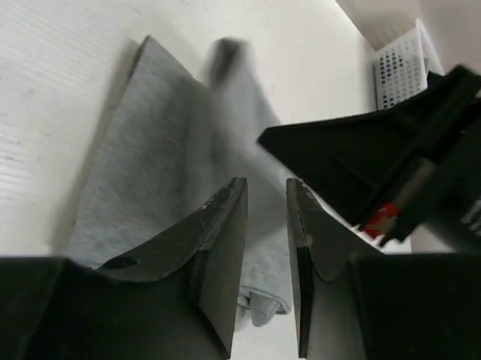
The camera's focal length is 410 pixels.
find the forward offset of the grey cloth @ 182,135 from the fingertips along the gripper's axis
About 0.135 metres.
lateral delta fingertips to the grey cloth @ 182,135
0.073 metres to the left, roughly.
